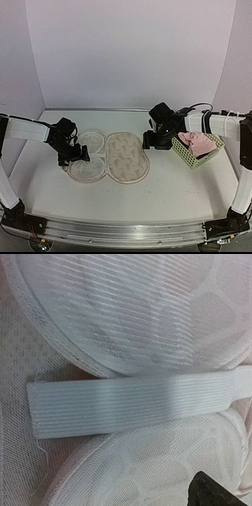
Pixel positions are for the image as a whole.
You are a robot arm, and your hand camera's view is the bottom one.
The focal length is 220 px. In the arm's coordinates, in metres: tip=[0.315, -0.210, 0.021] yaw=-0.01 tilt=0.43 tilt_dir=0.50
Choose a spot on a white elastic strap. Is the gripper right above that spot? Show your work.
White elastic strap: at (137, 399)
Where the gripper would land: (90, 476)
Offset right in the image ≈ 0.024 m
Offset up in the image ≈ 0.038 m
Image right, in the arm's axes = (cos(yaw), sin(yaw)) = (cos(-0.01), sin(-0.01)) = (1.000, -0.010)
Image up, in the arm's axes = (-sin(yaw), cos(yaw)) = (0.010, 1.000)
Move = offset right × image right + offset up × image up = 0.024 × (1.000, -0.010) + 0.038 × (0.010, 1.000) = (0.024, 0.038) m
Target = tip + move = (0.315, -0.210) + (0.024, 0.038) = (0.339, -0.172) m
Length of the move = √(0.024² + 0.038²) = 0.045 m
Lined up (within 0.02 m)? 0.045 ≥ 0.02, so no
